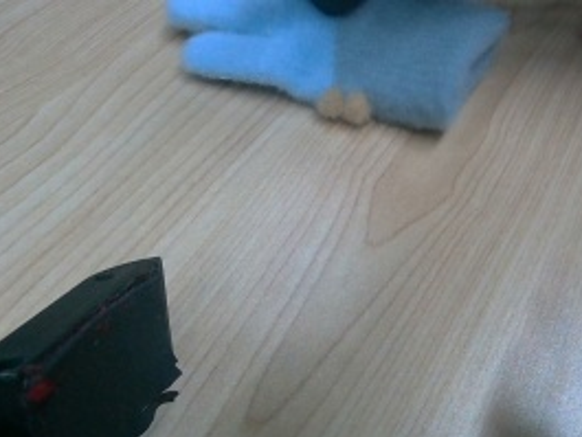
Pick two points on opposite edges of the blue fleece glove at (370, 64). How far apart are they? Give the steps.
True size ≈ 11.5 cm
Edges: (183, 64), (488, 64)
Apparent size = 488 - 183 = 305 px
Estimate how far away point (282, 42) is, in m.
0.170
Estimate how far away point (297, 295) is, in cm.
12.9
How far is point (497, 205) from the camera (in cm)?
14.8
